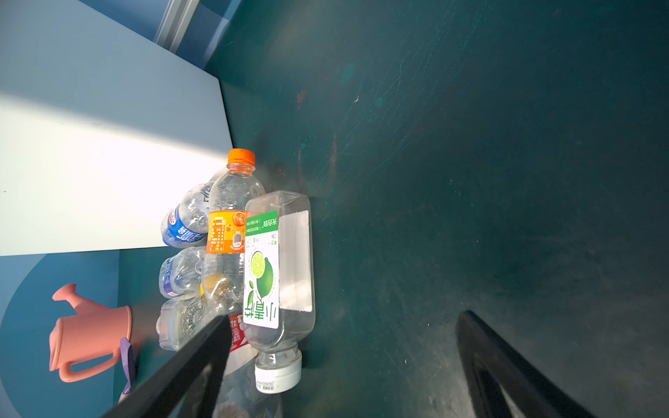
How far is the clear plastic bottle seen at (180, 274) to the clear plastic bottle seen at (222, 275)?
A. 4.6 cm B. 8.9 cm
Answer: B.
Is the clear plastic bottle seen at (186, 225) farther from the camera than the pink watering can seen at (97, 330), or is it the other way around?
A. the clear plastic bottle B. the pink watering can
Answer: B.
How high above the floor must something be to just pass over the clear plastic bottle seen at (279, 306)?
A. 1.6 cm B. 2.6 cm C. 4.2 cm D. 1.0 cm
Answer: C.
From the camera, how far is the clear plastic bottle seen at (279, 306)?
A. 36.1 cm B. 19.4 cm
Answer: B.
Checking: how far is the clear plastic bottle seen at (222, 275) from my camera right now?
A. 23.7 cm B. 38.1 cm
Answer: A.
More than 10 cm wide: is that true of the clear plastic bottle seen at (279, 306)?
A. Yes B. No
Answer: B.
